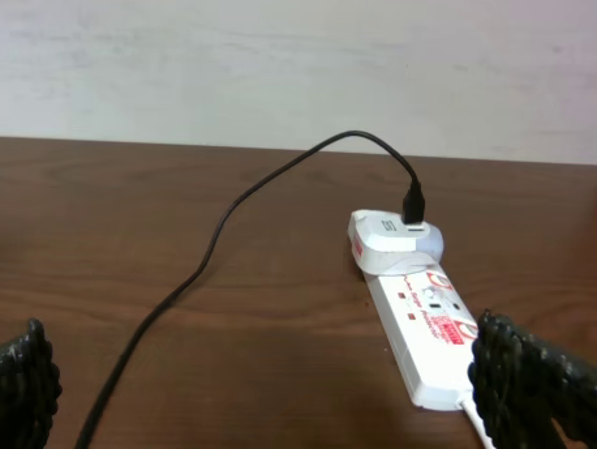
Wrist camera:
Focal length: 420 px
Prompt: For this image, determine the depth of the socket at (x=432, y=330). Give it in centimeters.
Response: around 29.4 centimeters

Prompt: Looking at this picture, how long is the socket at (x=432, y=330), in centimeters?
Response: around 10.6 centimeters

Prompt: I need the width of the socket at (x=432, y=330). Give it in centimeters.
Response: around 6.4 centimeters

